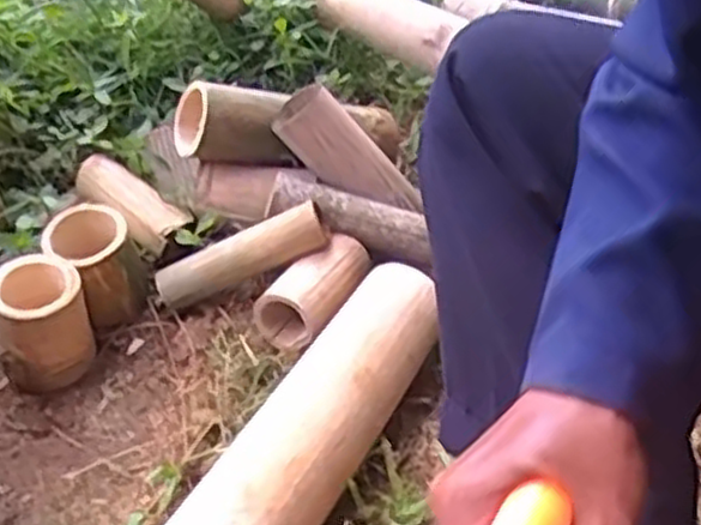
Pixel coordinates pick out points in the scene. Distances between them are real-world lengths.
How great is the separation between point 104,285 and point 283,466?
1.001ft

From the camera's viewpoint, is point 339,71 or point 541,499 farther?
point 339,71

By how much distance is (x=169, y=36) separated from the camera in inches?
41.50

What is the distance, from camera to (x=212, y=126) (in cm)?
87.7

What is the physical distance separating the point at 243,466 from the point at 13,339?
267 millimetres

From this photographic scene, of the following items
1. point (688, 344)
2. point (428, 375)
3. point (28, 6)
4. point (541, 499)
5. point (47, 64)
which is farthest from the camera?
point (28, 6)

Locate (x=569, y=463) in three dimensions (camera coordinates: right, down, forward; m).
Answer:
(0.088, 0.080, 0.354)

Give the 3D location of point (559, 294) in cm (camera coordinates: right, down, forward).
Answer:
(9.7, 1.5, 40.8)

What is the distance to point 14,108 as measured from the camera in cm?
95.6

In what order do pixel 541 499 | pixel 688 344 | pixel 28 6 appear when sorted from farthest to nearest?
pixel 28 6, pixel 688 344, pixel 541 499

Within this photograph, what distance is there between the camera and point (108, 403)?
80.1 cm

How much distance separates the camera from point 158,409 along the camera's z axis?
2.611 ft

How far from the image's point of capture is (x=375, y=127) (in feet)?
3.25

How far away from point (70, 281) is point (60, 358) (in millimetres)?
70

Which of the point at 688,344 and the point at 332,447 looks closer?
the point at 688,344

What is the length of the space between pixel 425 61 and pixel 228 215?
0.29 meters

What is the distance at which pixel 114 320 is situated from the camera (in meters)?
0.87

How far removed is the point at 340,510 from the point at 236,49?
606mm

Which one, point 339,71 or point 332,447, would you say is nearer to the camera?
point 332,447

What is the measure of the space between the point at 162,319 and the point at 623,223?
566 mm

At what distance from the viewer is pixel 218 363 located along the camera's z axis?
0.81 m

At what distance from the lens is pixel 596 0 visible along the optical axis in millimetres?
1201

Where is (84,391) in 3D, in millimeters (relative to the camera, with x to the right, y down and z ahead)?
(-243, 117, 814)
